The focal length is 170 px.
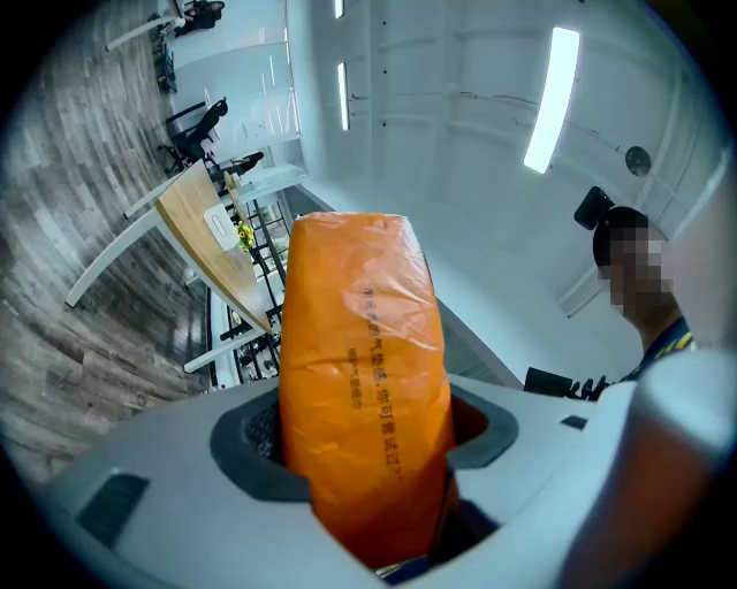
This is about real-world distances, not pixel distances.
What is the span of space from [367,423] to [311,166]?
4721 millimetres

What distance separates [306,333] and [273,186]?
4.542 m

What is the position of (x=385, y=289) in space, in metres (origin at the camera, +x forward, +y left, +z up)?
(0.088, -0.009, 0.000)

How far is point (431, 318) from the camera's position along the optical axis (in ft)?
0.277

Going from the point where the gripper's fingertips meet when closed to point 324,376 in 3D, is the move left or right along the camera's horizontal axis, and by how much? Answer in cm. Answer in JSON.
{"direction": "left", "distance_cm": 2.7}

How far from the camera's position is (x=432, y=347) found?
7.8 centimetres

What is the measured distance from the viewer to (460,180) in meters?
2.165

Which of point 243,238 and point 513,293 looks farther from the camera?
point 513,293

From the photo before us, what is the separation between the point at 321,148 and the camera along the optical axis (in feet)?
10.797

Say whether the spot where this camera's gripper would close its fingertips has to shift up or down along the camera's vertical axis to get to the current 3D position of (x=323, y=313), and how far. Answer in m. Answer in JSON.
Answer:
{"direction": "up", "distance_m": 0.043}

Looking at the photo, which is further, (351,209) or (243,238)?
(351,209)

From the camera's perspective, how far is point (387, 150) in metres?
2.897

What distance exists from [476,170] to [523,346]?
7.523ft

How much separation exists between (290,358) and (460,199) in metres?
3.013

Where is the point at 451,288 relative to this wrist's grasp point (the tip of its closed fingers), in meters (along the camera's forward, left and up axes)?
(1.659, -0.896, 0.075)

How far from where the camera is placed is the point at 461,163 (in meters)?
2.024

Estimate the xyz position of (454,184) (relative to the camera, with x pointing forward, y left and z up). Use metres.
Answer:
(2.271, -1.321, 1.625)

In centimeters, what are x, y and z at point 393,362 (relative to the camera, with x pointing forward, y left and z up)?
(7.3, -1.1, -3.2)

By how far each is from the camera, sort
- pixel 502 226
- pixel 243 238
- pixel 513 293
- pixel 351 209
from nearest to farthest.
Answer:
pixel 243 238, pixel 513 293, pixel 502 226, pixel 351 209

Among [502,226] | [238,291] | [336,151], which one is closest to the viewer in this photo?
[238,291]

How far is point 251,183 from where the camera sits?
3406mm

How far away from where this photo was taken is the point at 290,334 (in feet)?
0.246

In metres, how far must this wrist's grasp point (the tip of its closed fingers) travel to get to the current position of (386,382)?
0.042

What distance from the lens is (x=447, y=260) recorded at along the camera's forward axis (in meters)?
2.060

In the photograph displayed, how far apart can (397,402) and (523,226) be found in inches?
106.08

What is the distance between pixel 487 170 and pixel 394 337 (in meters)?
2.833

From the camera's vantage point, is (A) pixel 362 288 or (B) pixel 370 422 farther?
(A) pixel 362 288
